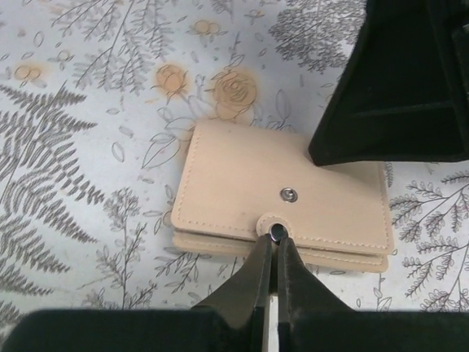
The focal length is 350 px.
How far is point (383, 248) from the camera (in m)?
0.17
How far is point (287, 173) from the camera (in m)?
0.18
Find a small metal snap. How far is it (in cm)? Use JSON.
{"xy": [288, 195], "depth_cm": 17.4}
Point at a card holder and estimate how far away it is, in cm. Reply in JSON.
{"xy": [255, 187], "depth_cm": 17.2}
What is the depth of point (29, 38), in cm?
20.9
